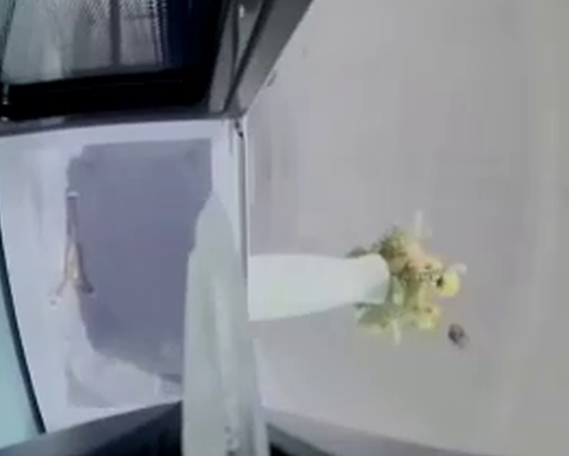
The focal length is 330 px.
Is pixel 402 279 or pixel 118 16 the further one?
pixel 402 279

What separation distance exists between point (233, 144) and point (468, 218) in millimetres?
2946

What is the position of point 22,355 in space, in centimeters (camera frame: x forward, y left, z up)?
(25.8, 27.1, -13.7)

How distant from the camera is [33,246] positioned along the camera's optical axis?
0.237 metres

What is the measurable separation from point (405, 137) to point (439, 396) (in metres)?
2.474

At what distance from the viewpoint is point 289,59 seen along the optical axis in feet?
15.259

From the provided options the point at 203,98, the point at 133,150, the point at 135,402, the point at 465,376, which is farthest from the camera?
the point at 465,376

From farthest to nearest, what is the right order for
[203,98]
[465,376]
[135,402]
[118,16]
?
[465,376] > [135,402] > [203,98] > [118,16]

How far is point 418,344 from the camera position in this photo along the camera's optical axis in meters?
3.186

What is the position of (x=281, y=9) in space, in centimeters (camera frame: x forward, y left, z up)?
(12.5, -0.3, 9.0)

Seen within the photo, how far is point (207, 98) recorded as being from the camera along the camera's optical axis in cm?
21.5

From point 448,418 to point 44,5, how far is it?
12.108 feet

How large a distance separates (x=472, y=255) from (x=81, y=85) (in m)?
3.087

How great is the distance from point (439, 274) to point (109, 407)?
0.462 m

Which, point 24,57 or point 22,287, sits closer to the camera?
point 24,57

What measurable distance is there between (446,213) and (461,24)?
1.605 m

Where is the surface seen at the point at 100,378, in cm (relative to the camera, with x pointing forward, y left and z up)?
(27.9, 18.3, -15.8)

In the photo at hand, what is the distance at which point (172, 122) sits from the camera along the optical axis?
10.06 inches

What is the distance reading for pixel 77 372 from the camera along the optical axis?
0.270 meters

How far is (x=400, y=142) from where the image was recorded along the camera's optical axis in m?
3.278

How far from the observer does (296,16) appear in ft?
0.430

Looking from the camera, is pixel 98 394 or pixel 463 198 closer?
pixel 98 394

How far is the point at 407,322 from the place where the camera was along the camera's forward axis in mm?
500
